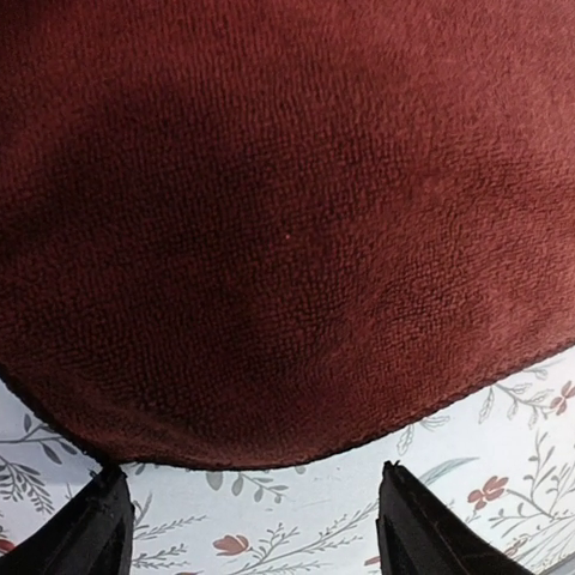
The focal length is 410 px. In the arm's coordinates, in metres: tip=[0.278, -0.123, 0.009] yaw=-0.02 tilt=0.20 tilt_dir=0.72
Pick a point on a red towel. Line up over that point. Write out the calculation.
Red towel: at (246, 232)
Spot straight below the gripper: (251, 472)
Error right in the picture ≈ -0.001 m
Error up in the picture ≈ 0.063 m
Picture right, in the arm's axes = (cos(yaw), sin(yaw)) = (cos(-0.02), sin(-0.02)) = (1.000, -0.020)
Picture up, in the arm's axes = (-sin(yaw), cos(yaw)) = (0.020, 1.000)
Move = error right × picture right + error up × picture up = -0.001 × (1.000, -0.020) + 0.063 × (0.020, 1.000) = (0.000, 0.063) m
Goal = tip + move = (0.278, -0.123) + (0.000, 0.063) = (0.278, -0.060) m
Length of the move = √(0.000² + 0.063²) = 0.063 m
Lined up to begin with (within 0.02 m)? 0.063 ≥ 0.02, so no
